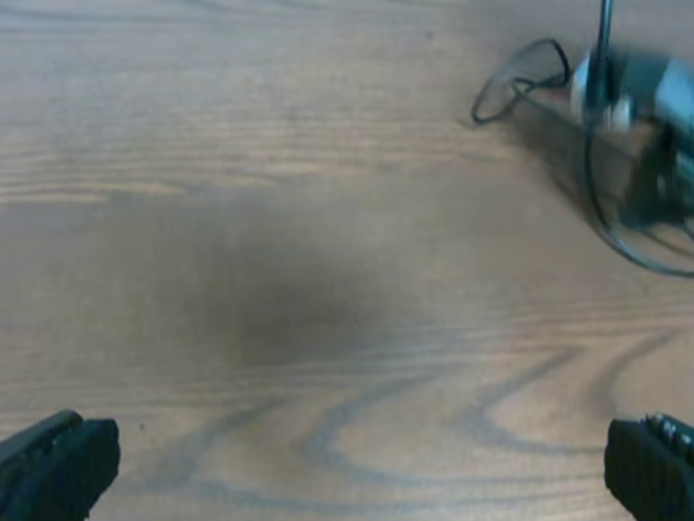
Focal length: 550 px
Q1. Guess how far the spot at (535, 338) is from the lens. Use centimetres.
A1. Close to 40.6 cm.

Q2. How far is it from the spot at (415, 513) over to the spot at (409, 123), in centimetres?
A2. Roughly 32.7 cm.

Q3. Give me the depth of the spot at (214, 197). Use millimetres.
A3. Estimated at 453 mm.

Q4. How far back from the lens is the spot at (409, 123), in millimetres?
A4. 501 mm or so.

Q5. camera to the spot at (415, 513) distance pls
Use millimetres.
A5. Close to 347 mm.

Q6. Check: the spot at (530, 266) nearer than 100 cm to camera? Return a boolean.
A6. True

